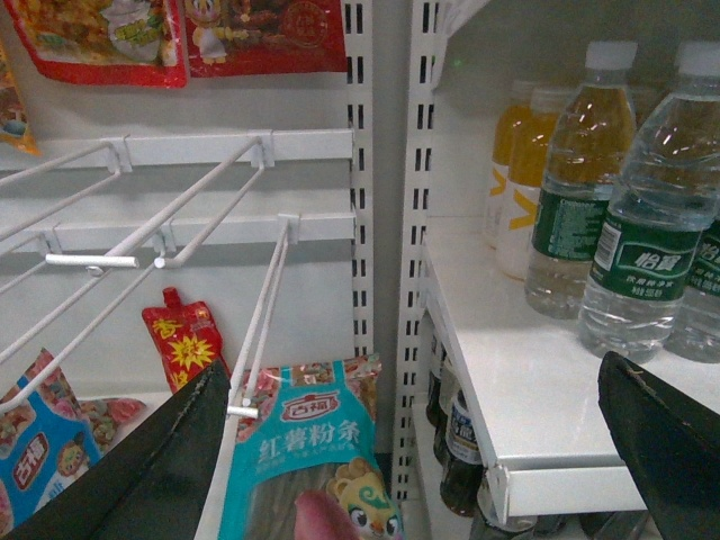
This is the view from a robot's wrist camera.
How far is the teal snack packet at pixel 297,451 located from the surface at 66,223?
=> Approximately 37.8 cm
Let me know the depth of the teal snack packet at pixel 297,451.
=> Approximately 53.9 cm
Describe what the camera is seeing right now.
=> A gripper's dark jaws face store-style white shelving, with bagged foods and empty hanger rods on the left and bottled drinks on the right.
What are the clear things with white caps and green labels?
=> Plastic water bottles
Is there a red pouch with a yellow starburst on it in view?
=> Yes, there is
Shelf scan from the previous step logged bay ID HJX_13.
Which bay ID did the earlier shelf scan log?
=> HJX_13
